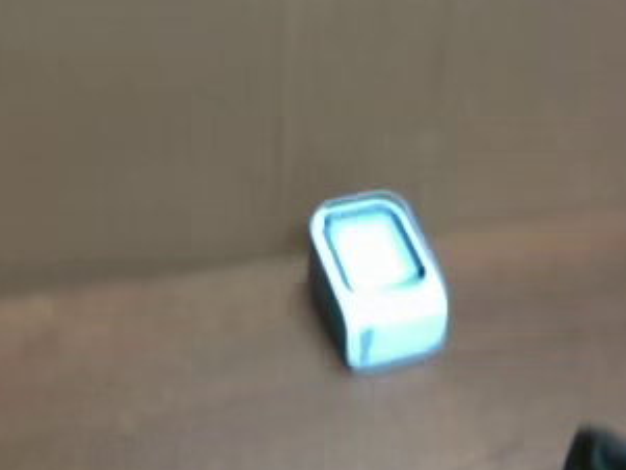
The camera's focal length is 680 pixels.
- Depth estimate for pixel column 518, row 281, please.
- 69.0 cm, roughly.
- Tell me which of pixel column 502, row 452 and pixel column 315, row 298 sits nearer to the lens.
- Pixel column 502, row 452 is closer to the camera.
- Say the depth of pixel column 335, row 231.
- Pixel column 335, row 231 sits about 59.8 cm away.
